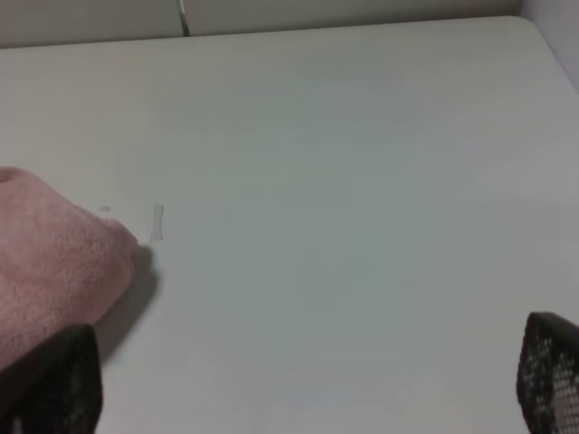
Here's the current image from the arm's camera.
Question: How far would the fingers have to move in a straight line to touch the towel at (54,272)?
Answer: 0.303 metres

